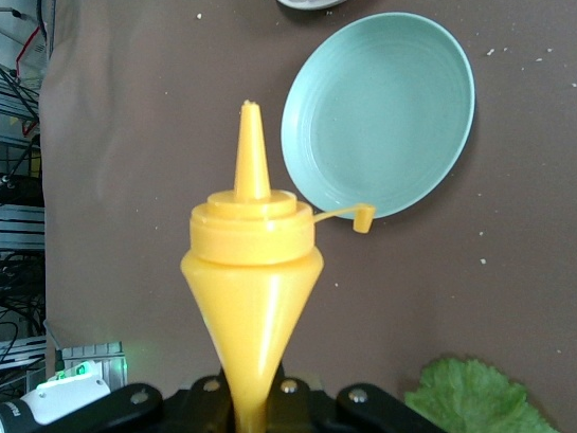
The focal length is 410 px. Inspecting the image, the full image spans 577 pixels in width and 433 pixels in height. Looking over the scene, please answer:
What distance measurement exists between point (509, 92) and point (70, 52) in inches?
32.45

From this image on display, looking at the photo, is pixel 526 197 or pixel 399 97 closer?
pixel 526 197

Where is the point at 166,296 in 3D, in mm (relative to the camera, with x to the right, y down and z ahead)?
(-172, 114, 581)

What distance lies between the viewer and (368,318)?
39.5 centimetres

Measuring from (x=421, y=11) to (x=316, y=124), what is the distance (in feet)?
0.491

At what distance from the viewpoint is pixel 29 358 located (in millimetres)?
1279

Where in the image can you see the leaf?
(485, 420)

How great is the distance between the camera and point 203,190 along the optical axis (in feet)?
1.820

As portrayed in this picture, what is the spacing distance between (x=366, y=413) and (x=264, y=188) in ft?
0.218

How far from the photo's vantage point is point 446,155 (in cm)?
34.8

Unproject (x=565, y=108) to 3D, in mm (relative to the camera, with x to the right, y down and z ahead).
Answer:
(214, -83, 312)

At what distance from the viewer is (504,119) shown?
1.106 feet

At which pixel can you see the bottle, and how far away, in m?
(252,258), 0.111 m

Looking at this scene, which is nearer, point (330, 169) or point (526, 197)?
point (526, 197)

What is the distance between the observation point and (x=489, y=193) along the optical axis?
1.116ft

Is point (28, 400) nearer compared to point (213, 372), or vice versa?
point (213, 372)

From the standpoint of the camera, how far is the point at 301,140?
0.445 meters

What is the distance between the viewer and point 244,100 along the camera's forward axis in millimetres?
524

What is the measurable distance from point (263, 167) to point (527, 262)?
0.282m
